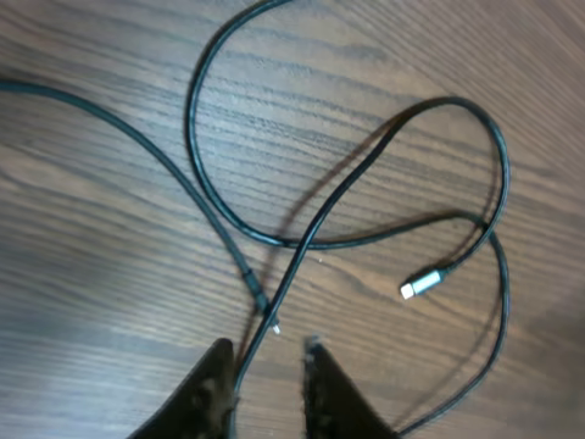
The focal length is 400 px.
<question>Is the gap between the camera and point <135, 23> smaller than 7.5cm? (yes/no)</question>
<answer>no</answer>
<question>Checking: how far is point <55, 361> from my camera right now? [cm]</question>
<answer>18.4</answer>
<question>Need the closer of point <490, 371> and point <139, 94> to the camera.</question>
<answer>point <139, 94></answer>
